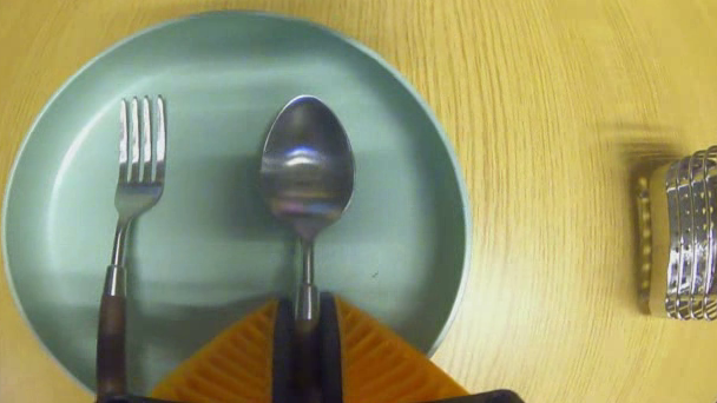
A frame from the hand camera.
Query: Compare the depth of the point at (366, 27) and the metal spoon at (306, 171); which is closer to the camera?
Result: the metal spoon at (306, 171)
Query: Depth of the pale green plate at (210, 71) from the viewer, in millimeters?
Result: 164 millimeters
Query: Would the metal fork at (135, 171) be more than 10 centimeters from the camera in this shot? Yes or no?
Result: yes
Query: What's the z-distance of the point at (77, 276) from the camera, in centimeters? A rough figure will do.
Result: 14 centimeters
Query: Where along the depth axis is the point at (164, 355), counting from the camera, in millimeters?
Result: 139 millimeters
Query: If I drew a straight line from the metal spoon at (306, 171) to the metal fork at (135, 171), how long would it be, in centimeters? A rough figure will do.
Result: 8 centimeters
